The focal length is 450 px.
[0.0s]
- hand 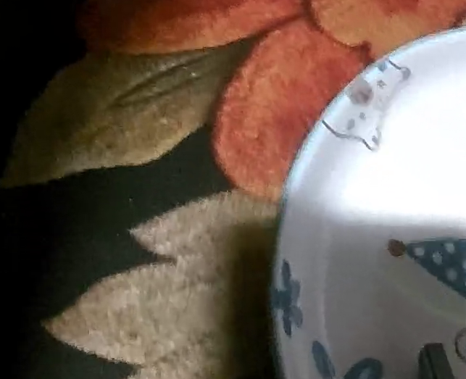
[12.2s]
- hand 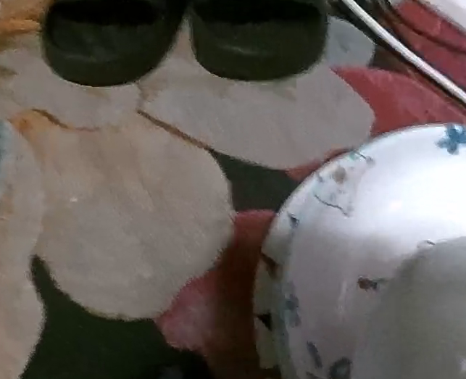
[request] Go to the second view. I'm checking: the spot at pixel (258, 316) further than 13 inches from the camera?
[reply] No
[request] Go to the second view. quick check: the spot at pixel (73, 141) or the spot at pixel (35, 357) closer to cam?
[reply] The spot at pixel (35, 357)
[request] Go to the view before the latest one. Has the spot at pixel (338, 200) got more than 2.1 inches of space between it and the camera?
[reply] Yes
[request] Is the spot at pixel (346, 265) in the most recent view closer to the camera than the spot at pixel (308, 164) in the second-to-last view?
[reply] No
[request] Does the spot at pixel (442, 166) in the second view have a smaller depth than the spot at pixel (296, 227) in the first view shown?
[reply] No
